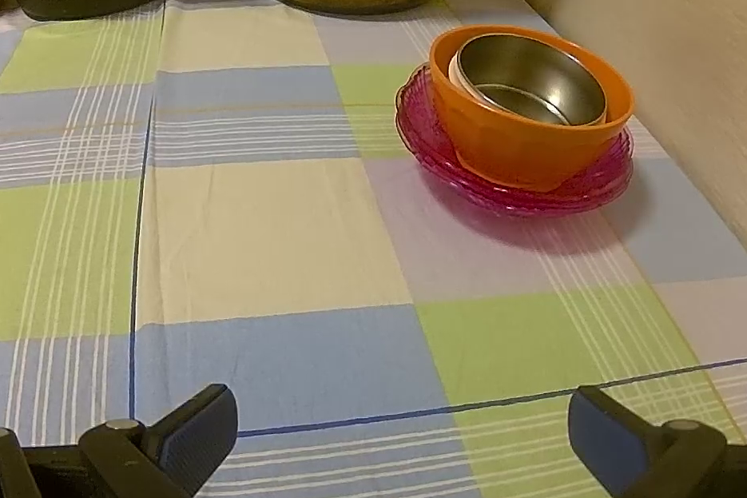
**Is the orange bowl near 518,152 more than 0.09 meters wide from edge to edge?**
Yep

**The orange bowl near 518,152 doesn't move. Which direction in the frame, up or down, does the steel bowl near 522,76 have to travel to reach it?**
Down

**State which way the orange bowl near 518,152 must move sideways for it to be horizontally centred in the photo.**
Left

